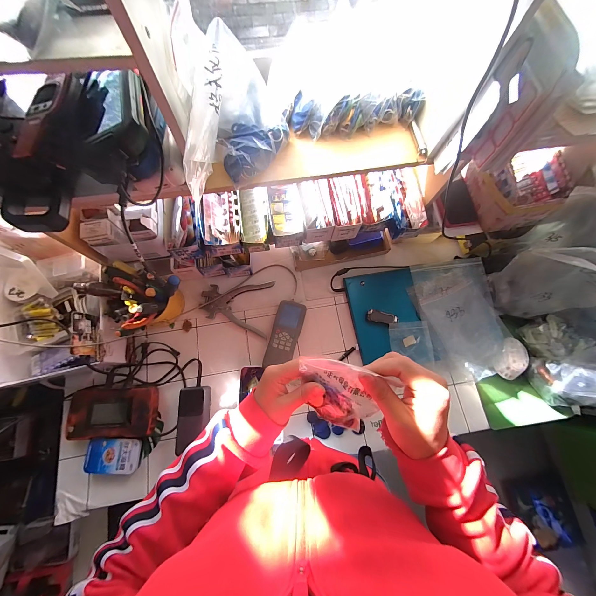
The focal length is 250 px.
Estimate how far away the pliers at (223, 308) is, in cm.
62.8
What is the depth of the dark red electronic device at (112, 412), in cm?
54.7
